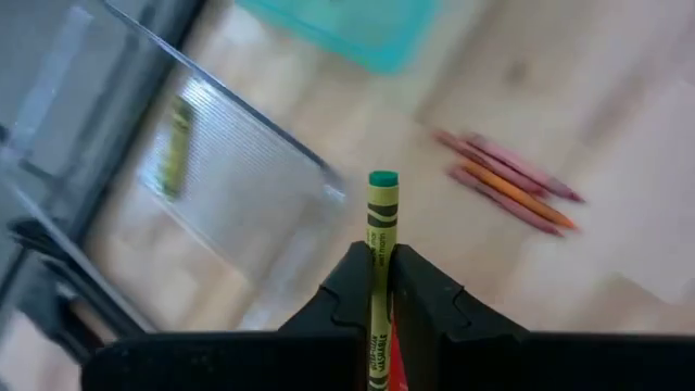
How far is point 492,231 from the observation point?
0.862 feet

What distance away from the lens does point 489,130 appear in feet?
0.868

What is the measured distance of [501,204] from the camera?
0.853 feet

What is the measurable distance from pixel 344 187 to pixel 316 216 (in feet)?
0.116

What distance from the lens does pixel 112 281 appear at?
14.31 inches

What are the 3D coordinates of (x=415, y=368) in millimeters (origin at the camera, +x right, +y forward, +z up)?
(14, 74, -36)

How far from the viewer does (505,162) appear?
0.259 m

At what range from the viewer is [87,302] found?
0.352 m

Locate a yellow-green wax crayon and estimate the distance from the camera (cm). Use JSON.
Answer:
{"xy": [380, 273], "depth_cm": 9.3}

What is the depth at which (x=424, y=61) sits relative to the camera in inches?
10.98

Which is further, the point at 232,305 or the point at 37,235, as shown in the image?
the point at 37,235

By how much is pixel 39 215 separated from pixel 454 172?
0.434 metres

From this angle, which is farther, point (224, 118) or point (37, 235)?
point (37, 235)

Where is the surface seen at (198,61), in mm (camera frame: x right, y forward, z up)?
(-147, 338, 133)

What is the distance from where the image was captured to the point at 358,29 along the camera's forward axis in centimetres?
29.4

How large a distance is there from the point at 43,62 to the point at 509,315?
1.775 feet

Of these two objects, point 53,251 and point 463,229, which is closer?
point 463,229

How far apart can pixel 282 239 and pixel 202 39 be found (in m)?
0.209
